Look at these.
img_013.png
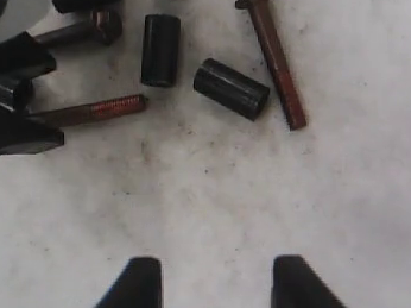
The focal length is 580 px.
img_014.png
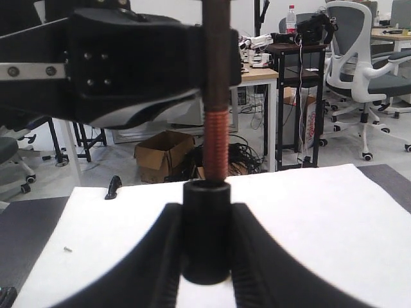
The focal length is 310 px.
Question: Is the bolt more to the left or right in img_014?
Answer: Left

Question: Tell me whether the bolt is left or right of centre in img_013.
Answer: Right

